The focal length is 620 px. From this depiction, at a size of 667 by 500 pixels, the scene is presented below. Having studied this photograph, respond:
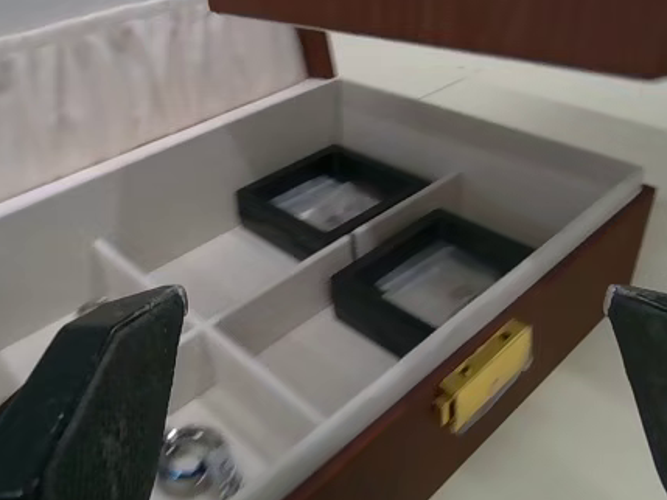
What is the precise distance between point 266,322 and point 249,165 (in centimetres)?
10.0

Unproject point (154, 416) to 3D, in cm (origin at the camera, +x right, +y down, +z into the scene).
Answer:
(-2.5, 2.3, 8.6)

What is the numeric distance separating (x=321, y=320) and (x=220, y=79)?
0.14 meters

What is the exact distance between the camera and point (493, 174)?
274 millimetres

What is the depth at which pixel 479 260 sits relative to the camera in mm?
265

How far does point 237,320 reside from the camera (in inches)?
8.86

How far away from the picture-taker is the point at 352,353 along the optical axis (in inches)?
9.21

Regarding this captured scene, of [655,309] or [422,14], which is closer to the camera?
[655,309]

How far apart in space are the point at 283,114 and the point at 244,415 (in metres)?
0.16

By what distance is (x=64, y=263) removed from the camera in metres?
0.25

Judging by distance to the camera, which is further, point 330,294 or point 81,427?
point 330,294

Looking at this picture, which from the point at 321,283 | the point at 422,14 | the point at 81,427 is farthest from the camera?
the point at 321,283

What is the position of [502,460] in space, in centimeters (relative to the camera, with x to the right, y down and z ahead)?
(5.4, 6.7, 19.3)

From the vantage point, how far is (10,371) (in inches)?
9.20

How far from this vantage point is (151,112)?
287 mm

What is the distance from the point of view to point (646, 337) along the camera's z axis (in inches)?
3.43

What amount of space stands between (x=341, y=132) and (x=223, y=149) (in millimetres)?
72

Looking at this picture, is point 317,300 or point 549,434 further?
point 317,300

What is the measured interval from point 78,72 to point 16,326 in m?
0.11

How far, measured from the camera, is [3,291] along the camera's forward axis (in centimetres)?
23.8

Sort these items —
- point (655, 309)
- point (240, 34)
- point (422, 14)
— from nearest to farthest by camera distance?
point (655, 309)
point (422, 14)
point (240, 34)

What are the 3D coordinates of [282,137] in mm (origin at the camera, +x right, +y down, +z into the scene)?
(-26, -58, 315)
